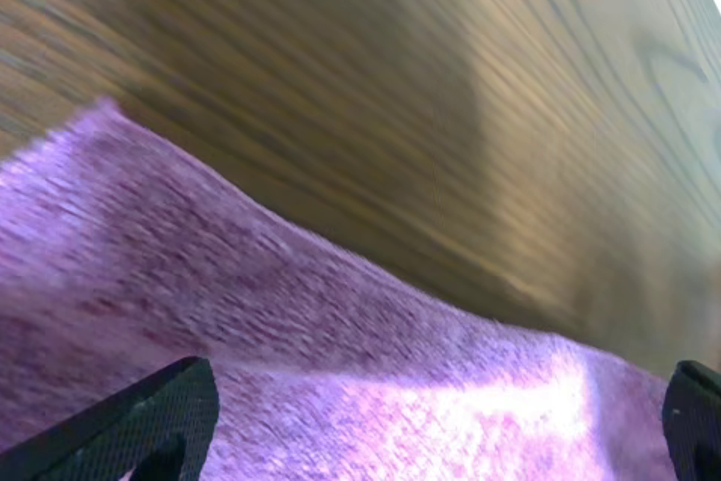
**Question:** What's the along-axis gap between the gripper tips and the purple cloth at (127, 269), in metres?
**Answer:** approximately 0.019 m

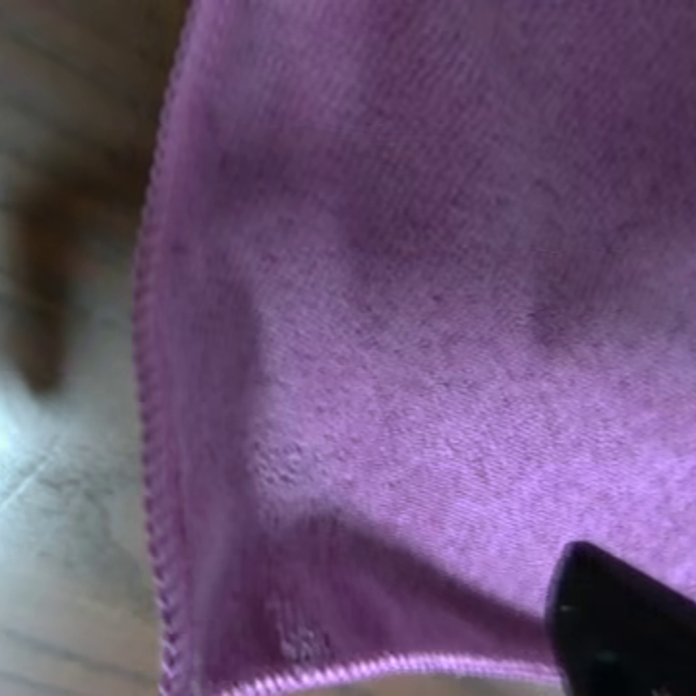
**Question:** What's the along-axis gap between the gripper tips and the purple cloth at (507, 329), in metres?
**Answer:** approximately 0.047 m

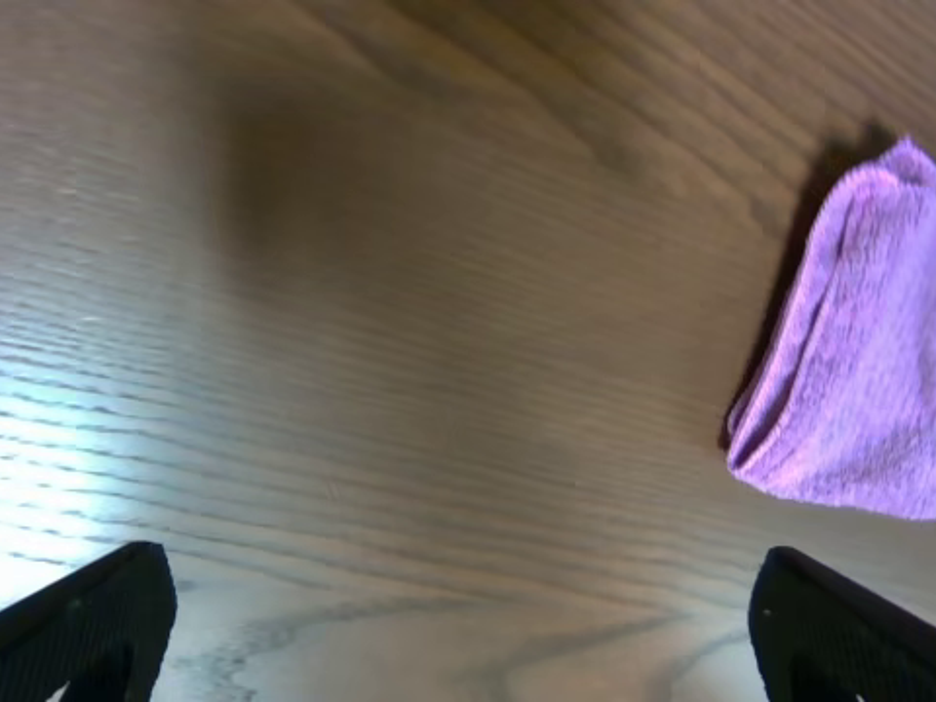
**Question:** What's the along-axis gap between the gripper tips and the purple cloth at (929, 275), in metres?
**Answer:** approximately 0.204 m

